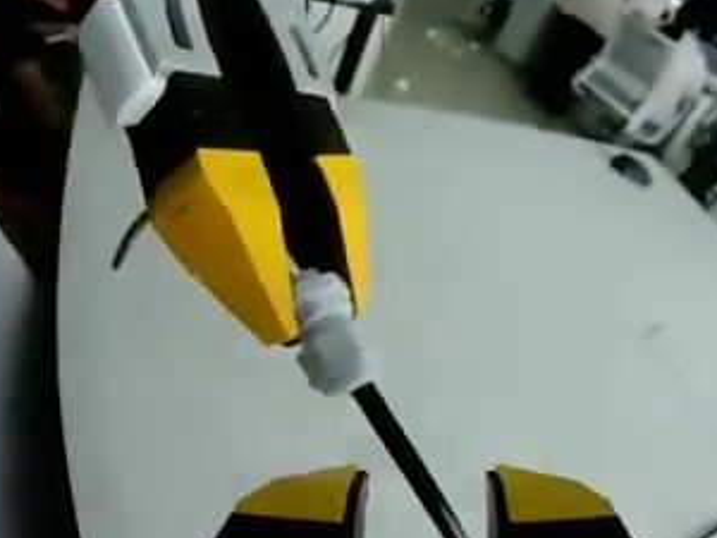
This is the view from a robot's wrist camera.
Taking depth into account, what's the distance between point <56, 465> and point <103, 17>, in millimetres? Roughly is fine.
264 millimeters.
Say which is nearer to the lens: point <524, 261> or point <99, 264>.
Point <99, 264>.
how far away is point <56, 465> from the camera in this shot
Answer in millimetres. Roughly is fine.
254 millimeters.
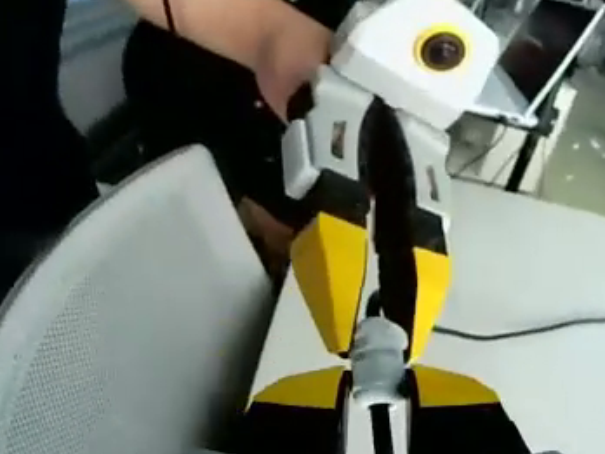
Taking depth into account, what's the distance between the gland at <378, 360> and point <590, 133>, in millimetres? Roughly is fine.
4236 millimeters.
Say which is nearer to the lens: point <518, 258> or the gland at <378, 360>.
The gland at <378, 360>.
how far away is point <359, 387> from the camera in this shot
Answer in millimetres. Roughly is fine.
109 millimeters.
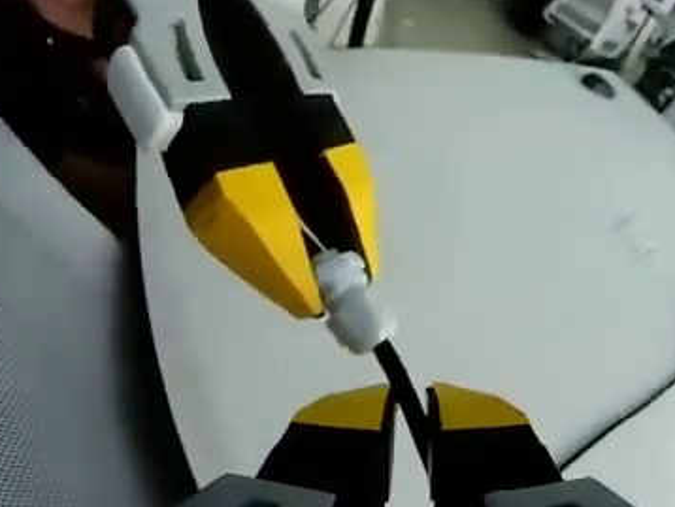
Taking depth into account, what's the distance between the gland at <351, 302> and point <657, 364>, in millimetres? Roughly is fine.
442 millimeters.
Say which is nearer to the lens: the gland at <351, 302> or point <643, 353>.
The gland at <351, 302>.
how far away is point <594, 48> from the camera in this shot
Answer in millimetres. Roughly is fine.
1970 millimeters.
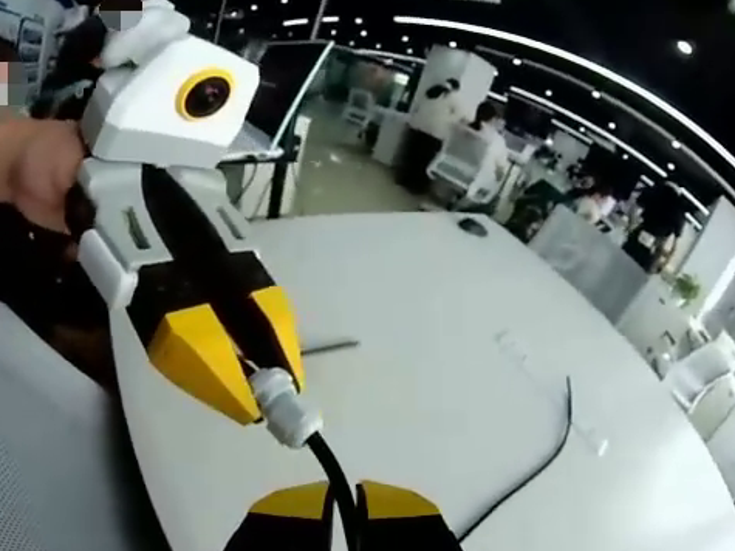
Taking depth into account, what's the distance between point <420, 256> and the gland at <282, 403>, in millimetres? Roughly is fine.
646 millimeters.
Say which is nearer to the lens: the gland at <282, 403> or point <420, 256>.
The gland at <282, 403>.
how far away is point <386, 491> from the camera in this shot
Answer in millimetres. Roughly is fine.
88 millimeters.
